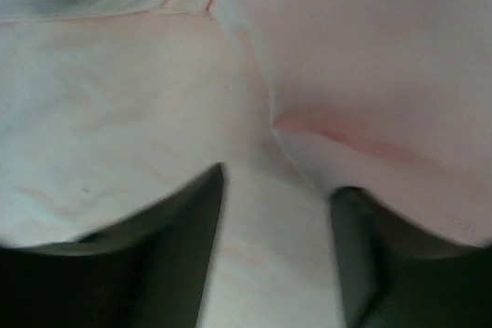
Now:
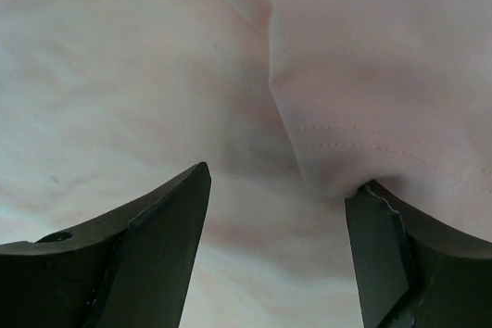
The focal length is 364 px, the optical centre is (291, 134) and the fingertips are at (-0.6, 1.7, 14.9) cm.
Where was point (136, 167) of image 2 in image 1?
[153, 184]
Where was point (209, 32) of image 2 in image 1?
[221, 74]
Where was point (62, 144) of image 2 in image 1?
[94, 160]
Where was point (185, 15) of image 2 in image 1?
[202, 58]
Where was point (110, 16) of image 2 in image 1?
[142, 55]
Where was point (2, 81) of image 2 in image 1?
[50, 102]
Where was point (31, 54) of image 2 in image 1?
[75, 82]
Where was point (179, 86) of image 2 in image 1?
[193, 117]
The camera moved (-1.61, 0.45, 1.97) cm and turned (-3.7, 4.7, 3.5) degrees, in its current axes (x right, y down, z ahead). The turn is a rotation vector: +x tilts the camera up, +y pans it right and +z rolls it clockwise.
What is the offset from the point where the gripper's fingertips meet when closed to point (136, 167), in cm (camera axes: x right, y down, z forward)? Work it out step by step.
In image 1: (153, 184)
Lens distortion: small
Corrected for the turn = (153, 184) rotated by (3.7, -4.7, -3.5) degrees = (122, 171)
Disparity in x = 122 - 136 = -14 px
Pixels from centre = 122 - 291 = -169 px
Depth = (focal length × move right - pixels from centre × move ahead) / disparity = (364 × (-1.61) - (-169) × 1.97) / (-14) = (-586.04 - (-332.93)) / (-14) = -253.11 / (-14) = 18.1 cm
Right of the camera = (x - centre x) × depth / focal length = (136 - 291) × 18.1 / 364 = -7.7 cm
Down from the camera = (y - centre y) × depth / focal length = (167 - 134) × 18.1 / 364 = 1.6 cm
From the fingertips = (right, down, depth) - fingertips = (-7.7, 1.6, 18.1) - (-0.6, 1.7, 14.9) = (-7.1, -0.1, 3.2) cm
Would the fingertips close on that exact spot? no
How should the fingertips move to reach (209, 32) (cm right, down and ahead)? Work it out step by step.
In image 1: (221, 74)
Lens distortion: small
Corrected for the turn = (221, 74) rotated by (3.7, -4.7, -3.5) degrees = (184, 54)
Disparity in x = 184 - 209 = -25 px
Pixels from centre = 184 - 291 = -107 px
Depth = (focal length × move right - pixels from centre × move ahead) / disparity = (364 × (-1.61) - (-107) × 1.97) / (-25) = (-586.04 - (-210.79)) / (-25) = -375.25 / (-25) = 15.0 cm
Right of the camera = (x - centre x) × depth / focal length = (209 - 291) × 15.0 / 364 = -3.4 cm
Down from the camera = (y - centre y) × depth / focal length = (32 - 134) × 15.0 / 364 = -4.2 cm
From the fingertips = (right, down, depth) - fingertips = (-3.4, -4.2, 15.0) - (-0.6, 1.7, 14.9) = (-2.8, -5.9, 0.1) cm
Would the fingertips close on that exact spot? no
